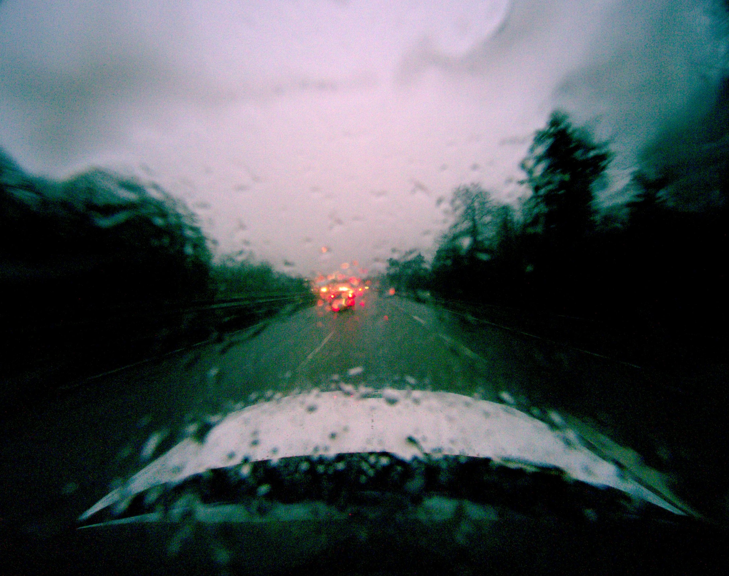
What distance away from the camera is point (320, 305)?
53.1ft

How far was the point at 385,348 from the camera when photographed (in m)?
6.79

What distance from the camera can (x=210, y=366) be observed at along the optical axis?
562 centimetres

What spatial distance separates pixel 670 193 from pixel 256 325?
1789 centimetres

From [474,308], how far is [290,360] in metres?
17.3

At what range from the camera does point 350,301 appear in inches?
650

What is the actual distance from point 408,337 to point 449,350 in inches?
68.8

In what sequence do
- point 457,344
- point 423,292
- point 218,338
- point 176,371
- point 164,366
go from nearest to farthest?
point 176,371 → point 164,366 → point 457,344 → point 218,338 → point 423,292

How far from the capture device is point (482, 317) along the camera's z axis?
14.8 metres

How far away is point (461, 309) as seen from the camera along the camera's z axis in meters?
19.2

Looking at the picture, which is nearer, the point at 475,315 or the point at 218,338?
the point at 218,338

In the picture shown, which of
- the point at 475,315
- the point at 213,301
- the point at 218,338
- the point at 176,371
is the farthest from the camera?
the point at 475,315

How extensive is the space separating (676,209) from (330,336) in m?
14.1

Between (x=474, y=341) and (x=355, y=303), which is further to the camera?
(x=355, y=303)

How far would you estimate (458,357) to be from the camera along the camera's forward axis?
614 centimetres

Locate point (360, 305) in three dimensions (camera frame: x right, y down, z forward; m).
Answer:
(-0.55, 1.14, 16.58)

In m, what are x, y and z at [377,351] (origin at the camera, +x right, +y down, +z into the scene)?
(0.19, 1.54, 6.54)

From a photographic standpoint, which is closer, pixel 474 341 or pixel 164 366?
pixel 164 366

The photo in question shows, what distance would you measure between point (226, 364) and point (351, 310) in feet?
36.1

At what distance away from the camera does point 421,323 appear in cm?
1151

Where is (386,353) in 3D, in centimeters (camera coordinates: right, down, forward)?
(39, 153, 634)

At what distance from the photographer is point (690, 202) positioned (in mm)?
10233

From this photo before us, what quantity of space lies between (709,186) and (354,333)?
46.7 feet
